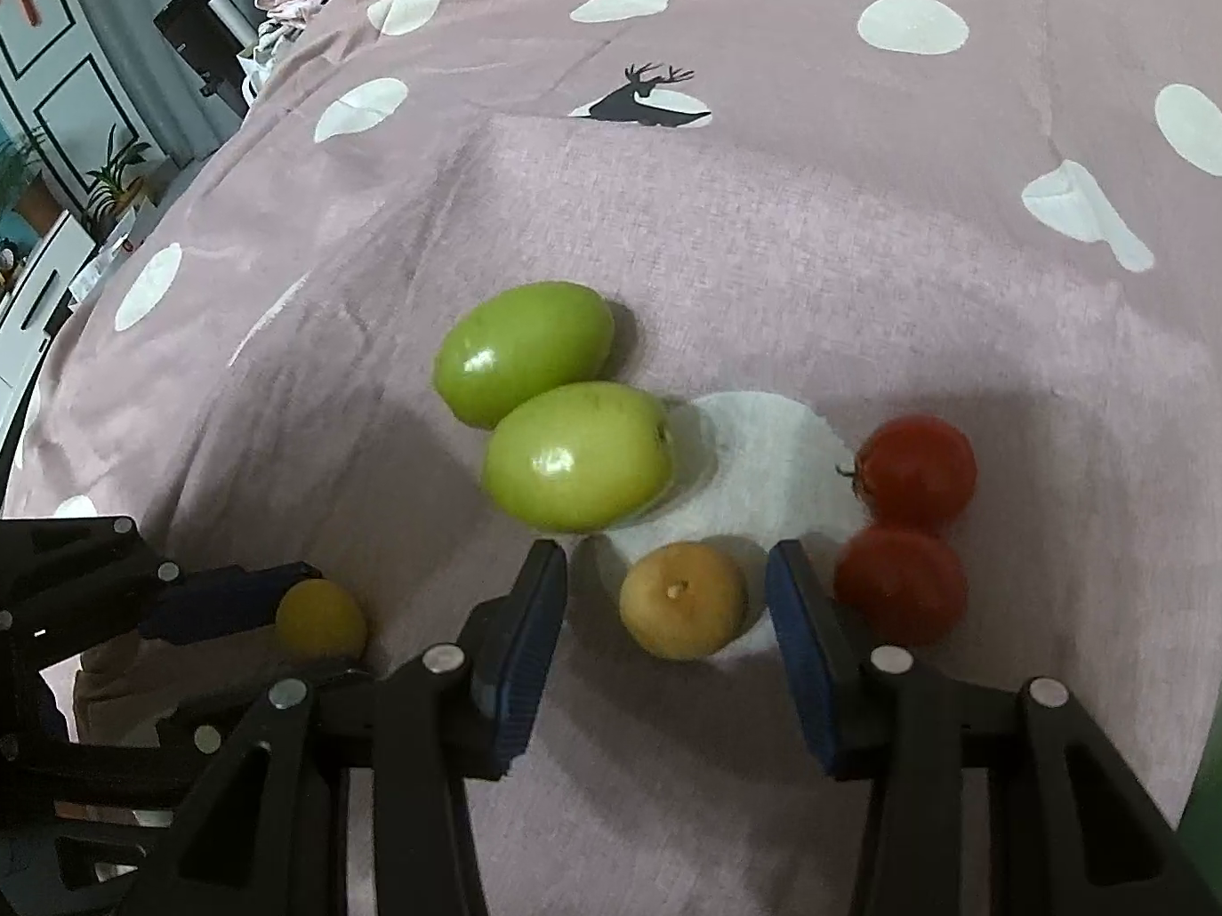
1. Planning a pinch grasp on the tan round fruit @ [681, 601]: how wide is it? Report lengths in centimeters.
2.6 cm
2. what is distance between the green apple @ [538, 336] and the tan round fruit @ [681, 601]
Report lengths in centimeters.
7.1 cm
3. Checking: how far is the tan round fruit @ [681, 601] from my camera right now? Report lengths in centimeters.
10.3 cm
